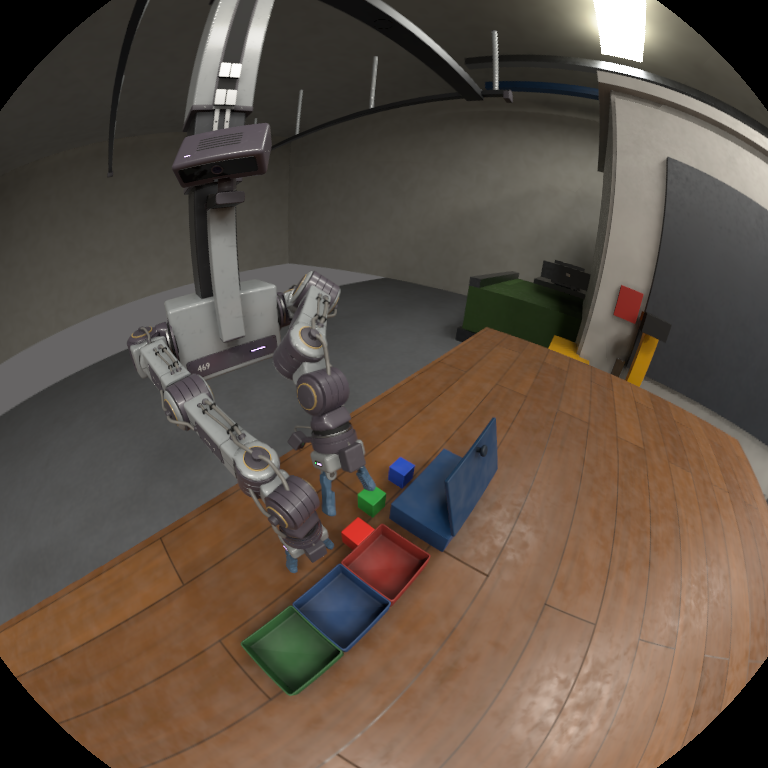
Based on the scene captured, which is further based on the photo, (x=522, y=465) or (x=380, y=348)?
(x=380, y=348)

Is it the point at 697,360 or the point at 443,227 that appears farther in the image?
the point at 443,227

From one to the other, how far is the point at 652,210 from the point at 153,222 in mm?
10574

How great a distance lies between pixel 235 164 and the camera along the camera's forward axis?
34.5cm

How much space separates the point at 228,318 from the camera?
22.96 inches

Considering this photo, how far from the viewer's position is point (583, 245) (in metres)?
4.240

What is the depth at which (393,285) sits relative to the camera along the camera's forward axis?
6.751m

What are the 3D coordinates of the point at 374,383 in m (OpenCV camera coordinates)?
(-0.090, -0.005, 2.699)

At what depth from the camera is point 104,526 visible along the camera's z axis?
39.68 inches

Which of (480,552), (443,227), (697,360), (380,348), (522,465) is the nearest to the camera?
(480,552)

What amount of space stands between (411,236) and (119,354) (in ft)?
22.668

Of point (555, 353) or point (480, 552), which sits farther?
point (555, 353)

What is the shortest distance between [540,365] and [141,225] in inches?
395.61

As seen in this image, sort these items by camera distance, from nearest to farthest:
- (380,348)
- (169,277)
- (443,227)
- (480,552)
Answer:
(480,552) < (380,348) < (443,227) < (169,277)

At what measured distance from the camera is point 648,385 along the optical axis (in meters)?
1.615

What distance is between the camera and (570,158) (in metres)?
3.524

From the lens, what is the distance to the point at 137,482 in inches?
54.13

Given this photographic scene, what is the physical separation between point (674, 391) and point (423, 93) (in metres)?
7.833

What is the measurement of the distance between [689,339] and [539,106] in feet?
19.484

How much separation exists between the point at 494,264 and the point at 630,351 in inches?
186.20

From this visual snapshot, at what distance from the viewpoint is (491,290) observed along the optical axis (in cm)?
330.2

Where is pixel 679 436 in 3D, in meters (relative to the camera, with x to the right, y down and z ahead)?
(1.398, 0.248, 0.801)

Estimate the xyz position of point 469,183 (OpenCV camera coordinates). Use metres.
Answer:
(1.948, -4.567, 5.145)
